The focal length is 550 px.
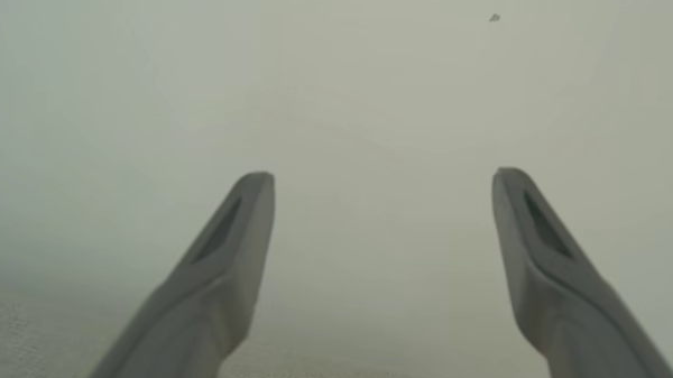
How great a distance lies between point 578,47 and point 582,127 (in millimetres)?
58

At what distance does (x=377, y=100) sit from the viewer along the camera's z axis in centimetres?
37.4

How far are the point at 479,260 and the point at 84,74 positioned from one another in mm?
312

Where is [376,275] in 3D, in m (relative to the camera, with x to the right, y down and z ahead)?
(0.032, 0.068, 0.437)

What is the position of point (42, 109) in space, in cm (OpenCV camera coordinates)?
(-19.6, -5.4, 38.9)

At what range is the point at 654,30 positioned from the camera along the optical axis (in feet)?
1.128

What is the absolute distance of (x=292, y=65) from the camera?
0.366 m

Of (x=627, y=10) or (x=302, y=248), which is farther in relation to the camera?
(x=302, y=248)

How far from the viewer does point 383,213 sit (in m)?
0.412

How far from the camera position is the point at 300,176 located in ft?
1.320

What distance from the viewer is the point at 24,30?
1.199 ft

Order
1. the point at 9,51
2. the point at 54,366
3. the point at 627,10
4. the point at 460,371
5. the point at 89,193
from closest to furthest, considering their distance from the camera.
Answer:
the point at 54,366 → the point at 627,10 → the point at 9,51 → the point at 89,193 → the point at 460,371

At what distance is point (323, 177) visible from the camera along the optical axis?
1.317 feet

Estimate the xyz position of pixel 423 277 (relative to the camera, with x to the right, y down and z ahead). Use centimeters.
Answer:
(7.0, 7.0, 43.7)

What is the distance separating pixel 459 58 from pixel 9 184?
1.080ft

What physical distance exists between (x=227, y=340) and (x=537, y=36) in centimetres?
32.8

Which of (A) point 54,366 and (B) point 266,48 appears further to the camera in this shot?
(B) point 266,48

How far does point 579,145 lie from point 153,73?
0.983 ft

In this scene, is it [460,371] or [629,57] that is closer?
[629,57]

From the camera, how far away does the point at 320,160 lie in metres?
0.396

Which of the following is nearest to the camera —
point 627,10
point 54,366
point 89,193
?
point 54,366

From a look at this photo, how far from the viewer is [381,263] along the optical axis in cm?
43.2

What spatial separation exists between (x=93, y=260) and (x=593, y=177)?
385mm
